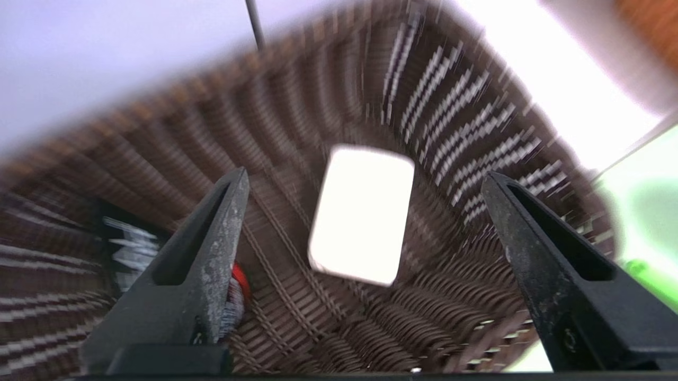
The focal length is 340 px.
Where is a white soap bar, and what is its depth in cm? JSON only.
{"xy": [363, 202], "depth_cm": 23.0}
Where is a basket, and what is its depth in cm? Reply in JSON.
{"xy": [382, 80], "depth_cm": 24.7}
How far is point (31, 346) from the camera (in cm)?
16.1
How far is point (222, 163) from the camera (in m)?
0.231
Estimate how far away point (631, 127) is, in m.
0.312
